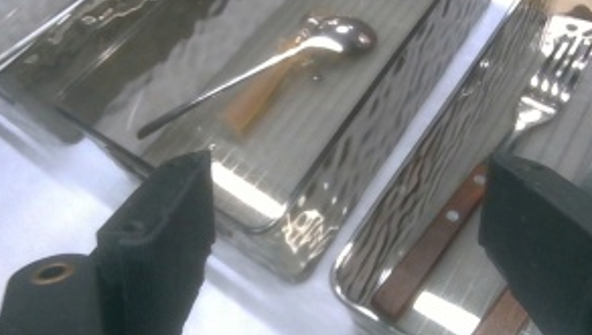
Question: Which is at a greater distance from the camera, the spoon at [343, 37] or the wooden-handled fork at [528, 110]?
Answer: spoon

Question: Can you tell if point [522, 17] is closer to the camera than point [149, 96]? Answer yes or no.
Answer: yes

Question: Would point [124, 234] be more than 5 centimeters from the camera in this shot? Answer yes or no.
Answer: yes

